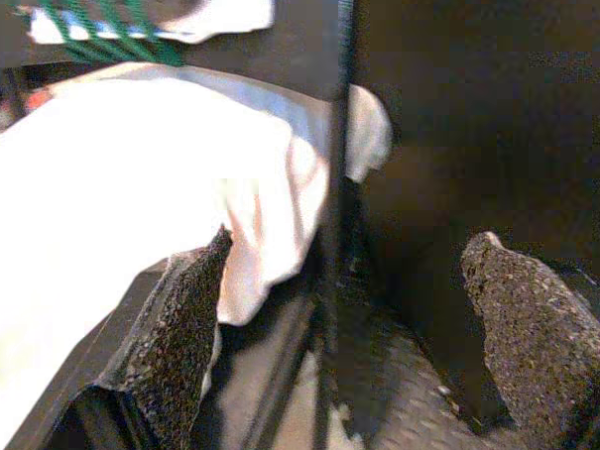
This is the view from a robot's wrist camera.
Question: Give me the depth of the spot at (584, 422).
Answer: 6.5 centimeters

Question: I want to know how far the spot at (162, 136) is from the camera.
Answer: 37.5 centimeters

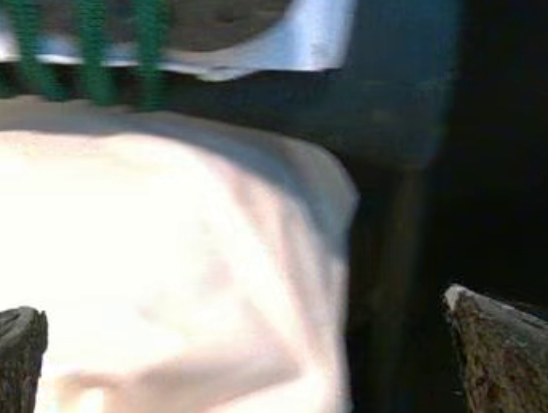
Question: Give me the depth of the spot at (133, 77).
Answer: 37.6 centimeters

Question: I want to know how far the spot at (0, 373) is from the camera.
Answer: 8.0 centimeters

